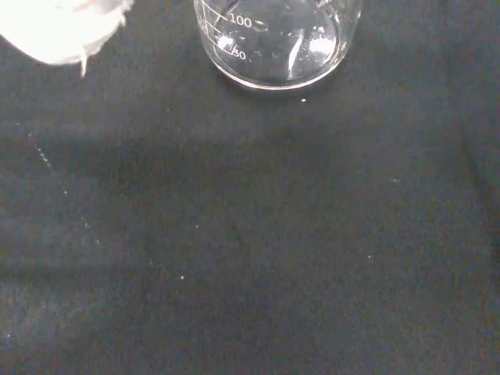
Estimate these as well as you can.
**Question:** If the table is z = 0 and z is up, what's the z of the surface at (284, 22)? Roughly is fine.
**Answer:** 35mm

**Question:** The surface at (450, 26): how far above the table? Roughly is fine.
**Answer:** 0mm

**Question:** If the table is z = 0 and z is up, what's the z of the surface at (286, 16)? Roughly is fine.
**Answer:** 38mm

